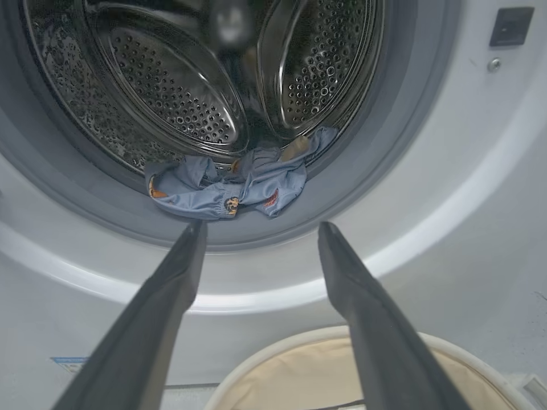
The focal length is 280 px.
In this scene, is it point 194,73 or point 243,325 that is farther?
point 194,73

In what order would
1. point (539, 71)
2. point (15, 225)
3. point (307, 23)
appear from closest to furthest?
1. point (539, 71)
2. point (15, 225)
3. point (307, 23)

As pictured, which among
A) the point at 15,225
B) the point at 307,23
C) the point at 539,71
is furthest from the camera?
the point at 307,23

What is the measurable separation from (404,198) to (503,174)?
0.07 meters

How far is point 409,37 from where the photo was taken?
0.16 m

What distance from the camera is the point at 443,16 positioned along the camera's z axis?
0.15m

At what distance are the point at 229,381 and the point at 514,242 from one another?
300 mm

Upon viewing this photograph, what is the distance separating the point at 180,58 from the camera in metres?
0.50

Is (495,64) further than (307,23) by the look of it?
No

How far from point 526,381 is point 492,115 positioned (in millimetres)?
280

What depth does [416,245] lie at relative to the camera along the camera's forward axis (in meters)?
0.25

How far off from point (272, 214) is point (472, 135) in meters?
0.17

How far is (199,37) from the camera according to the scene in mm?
470

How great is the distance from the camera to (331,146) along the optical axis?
0.876ft

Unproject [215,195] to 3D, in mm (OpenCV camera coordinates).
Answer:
(-59, -10, 282)

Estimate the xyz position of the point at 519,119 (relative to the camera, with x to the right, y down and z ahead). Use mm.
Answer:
(170, -59, 186)

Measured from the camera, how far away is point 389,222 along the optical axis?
0.25m

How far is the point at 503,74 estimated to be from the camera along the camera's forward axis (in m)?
0.17

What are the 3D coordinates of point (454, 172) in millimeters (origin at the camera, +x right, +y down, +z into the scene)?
(144, -26, 220)

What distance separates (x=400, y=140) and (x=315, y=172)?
0.270 feet

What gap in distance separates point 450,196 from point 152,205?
270 mm

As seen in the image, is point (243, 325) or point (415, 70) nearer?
point (415, 70)

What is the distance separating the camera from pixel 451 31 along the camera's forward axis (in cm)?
15.9
